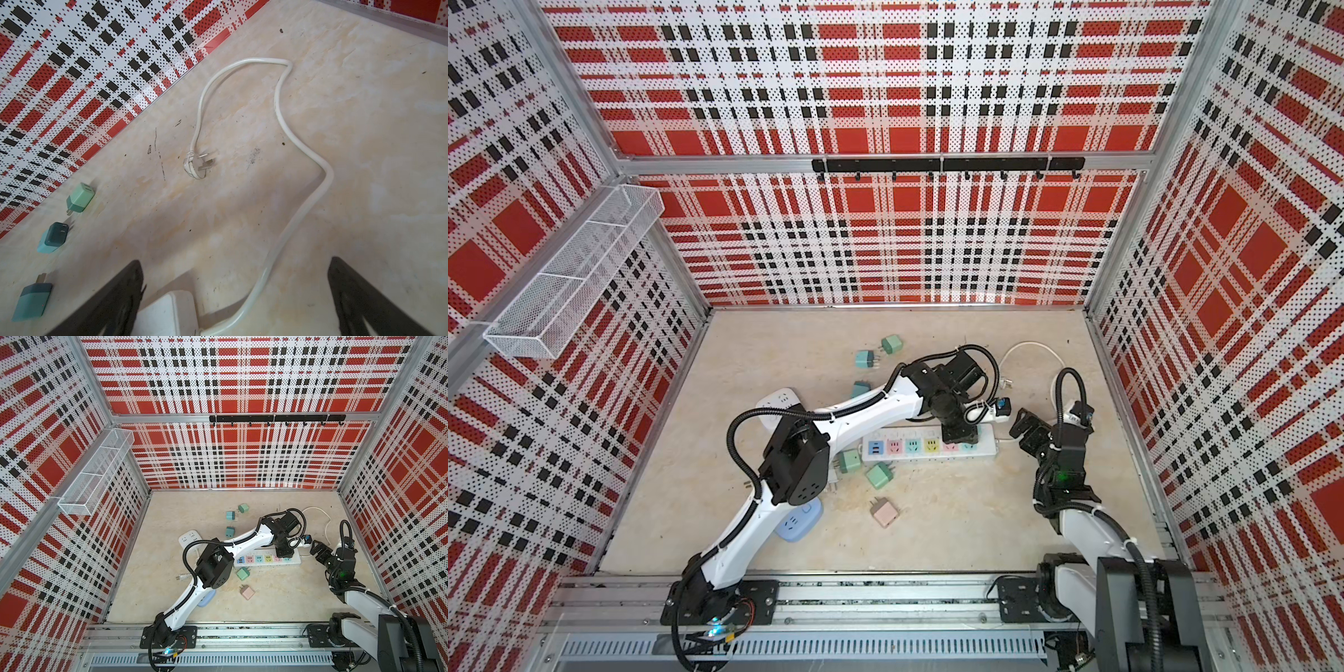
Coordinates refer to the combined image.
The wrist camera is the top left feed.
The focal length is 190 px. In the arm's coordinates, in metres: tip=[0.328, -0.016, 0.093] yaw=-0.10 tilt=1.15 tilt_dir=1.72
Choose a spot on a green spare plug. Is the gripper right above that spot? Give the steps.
Green spare plug: pixel (80, 199)
Going straight down, the gripper lands at: (281, 283)
Offset right in the image ~ -0.388 m
Offset up in the image ~ 0.156 m
Image right, in the arm's axes = (cos(yaw), sin(yaw)) = (cos(-0.10), sin(-0.10)) = (0.995, -0.100)
Image up, in the arm's axes = (-sin(yaw), cos(yaw)) = (0.100, 0.995)
Move = offset right * image right + offset up * image up = -0.388 * (0.995, -0.100) + 0.156 * (0.100, 0.995) = (-0.370, 0.194) m
Target = tip + move = (0.328, -0.016) + (-0.370, 0.194) = (-0.042, 0.178) m
Length of the move = sqrt((-0.370)**2 + 0.194**2) = 0.418 m
Lined up (within 0.02 m)? 0.418 >= 0.02, so no
